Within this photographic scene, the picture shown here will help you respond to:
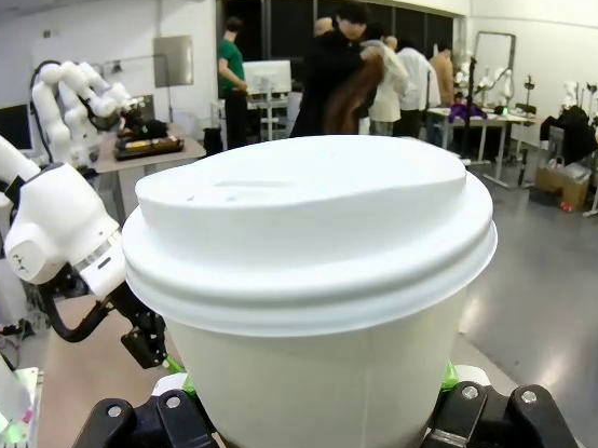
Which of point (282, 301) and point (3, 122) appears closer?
point (282, 301)

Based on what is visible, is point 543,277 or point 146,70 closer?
point 543,277

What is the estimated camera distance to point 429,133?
14.513ft

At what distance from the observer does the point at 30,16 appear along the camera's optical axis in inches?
176.98

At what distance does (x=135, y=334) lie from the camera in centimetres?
49.4

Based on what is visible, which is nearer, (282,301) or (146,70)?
(282,301)

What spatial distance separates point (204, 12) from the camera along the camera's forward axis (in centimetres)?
560.4

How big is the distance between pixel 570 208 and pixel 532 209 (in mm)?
547

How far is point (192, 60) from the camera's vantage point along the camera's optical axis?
5.846 meters

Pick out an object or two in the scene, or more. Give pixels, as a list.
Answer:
- lidded white paper cup (321,336)

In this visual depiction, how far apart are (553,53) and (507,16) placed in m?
1.247

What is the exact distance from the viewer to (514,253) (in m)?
2.789

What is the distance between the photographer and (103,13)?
497.8 centimetres

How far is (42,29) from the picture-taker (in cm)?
466.6

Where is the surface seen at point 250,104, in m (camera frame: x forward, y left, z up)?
(4.899, 0.618, 1.549)

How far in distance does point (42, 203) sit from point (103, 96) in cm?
187.1

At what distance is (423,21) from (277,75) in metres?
3.808

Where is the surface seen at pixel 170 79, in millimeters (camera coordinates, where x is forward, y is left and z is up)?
(5807, 2067, 2336)
